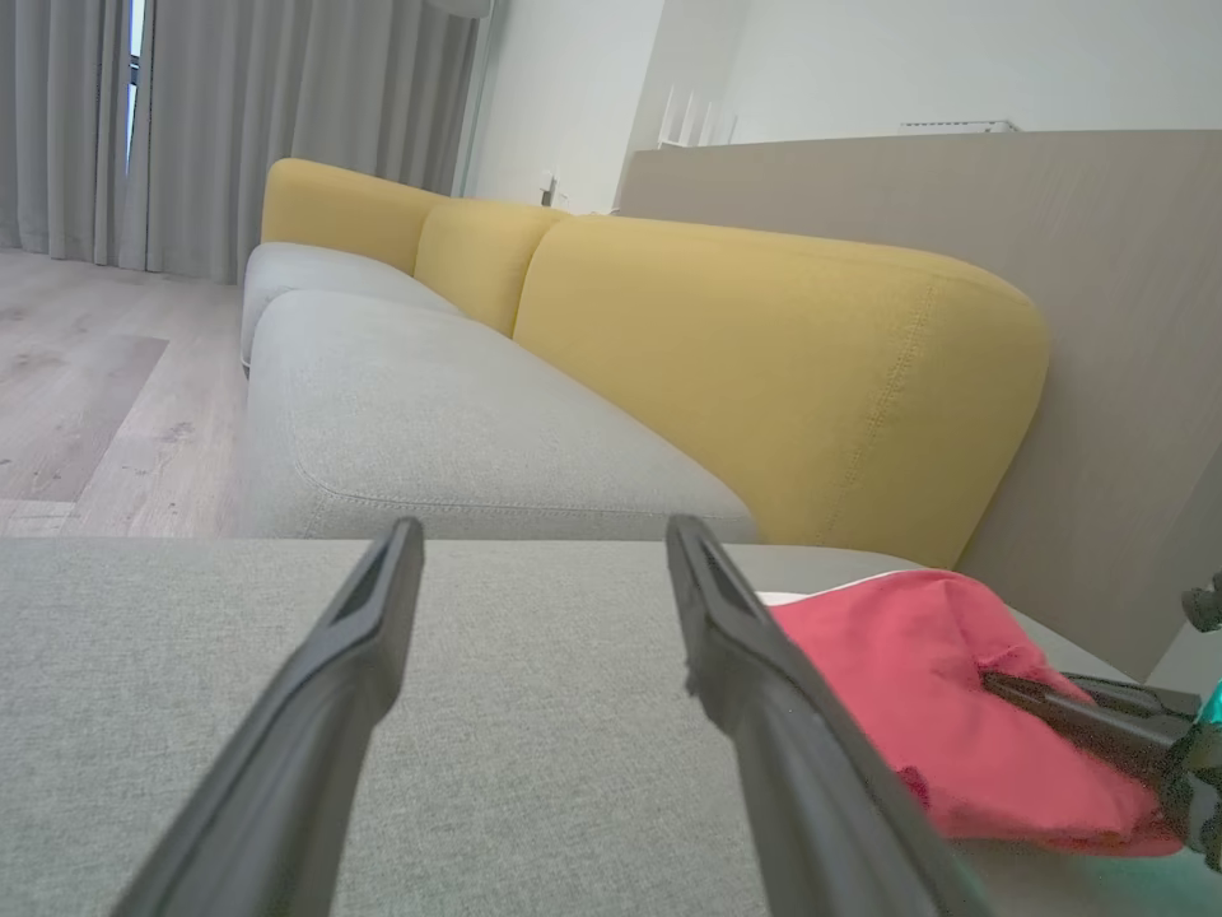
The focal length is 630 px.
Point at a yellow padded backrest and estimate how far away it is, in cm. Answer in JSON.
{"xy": [830, 364], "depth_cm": 74.9}
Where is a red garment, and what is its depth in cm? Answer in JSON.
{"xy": [904, 634], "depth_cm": 30.6}
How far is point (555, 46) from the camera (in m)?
2.254
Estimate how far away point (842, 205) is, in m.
1.127
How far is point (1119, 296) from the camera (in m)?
0.742
